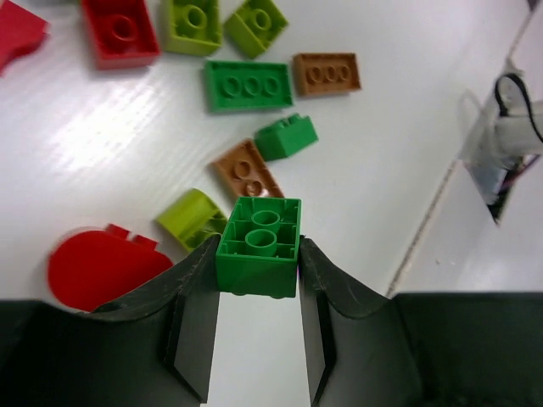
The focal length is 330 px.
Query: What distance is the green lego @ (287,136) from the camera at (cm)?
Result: About 22.3 cm
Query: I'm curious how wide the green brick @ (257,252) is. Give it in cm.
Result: About 3.2 cm
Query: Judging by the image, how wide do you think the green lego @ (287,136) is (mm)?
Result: About 25 mm
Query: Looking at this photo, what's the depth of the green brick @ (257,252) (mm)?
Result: About 131 mm
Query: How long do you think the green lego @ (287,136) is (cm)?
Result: About 4.2 cm
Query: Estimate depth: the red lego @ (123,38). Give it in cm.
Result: About 17.6 cm
